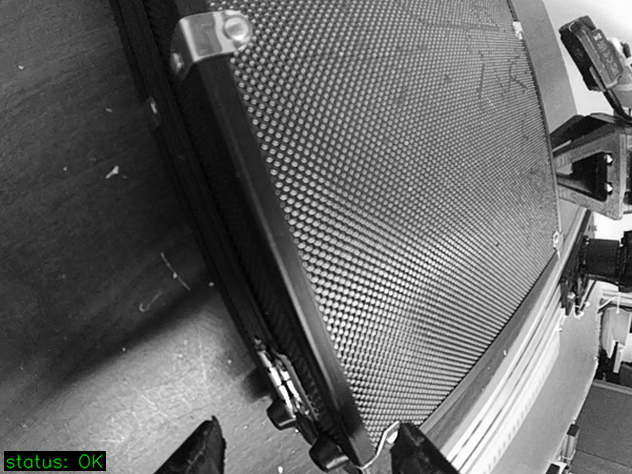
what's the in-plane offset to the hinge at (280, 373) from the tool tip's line 1 cm to the left and 0 cm up
